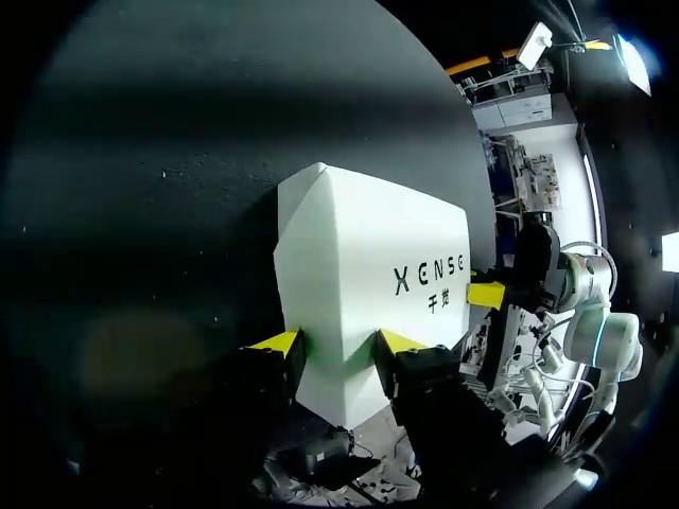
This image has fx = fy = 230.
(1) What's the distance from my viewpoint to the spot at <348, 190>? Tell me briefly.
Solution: Approximately 10.3 centimeters.
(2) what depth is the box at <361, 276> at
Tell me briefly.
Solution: About 10.5 centimeters from the camera.
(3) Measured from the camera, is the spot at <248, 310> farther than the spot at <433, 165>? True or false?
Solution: false
